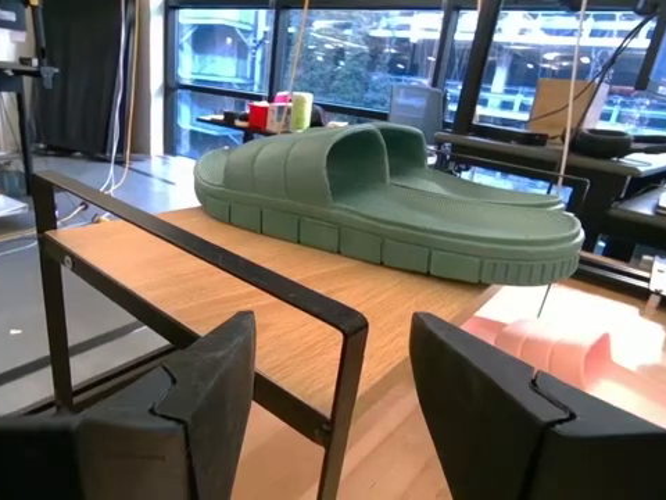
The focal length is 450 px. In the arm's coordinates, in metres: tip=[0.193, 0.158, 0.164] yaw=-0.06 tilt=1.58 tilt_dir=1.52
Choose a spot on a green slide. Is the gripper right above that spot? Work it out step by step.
Green slide: pixel (299, 186)
Spot straight below the gripper: (337, 332)
Error right in the picture ≈ -0.010 m
Error up in the picture ≈ 0.134 m
Picture right, in the arm's axes = (cos(yaw), sin(yaw)) = (cos(-0.06), sin(-0.06)) = (0.998, -0.060)
Picture up, in the arm's axes = (-sin(yaw), cos(yaw)) = (0.060, 0.998)
Move = error right × picture right + error up × picture up = -0.010 × (0.998, -0.060) + 0.134 × (0.060, 0.998) = (-0.002, 0.134) m
Target = tip + move = (0.193, 0.158) + (-0.002, 0.134) = (0.191, 0.292) m
Length of the move = √((-0.002)² + 0.134²) = 0.134 m
Lined up (within 0.02 m)? 0.134 ≥ 0.02, so no
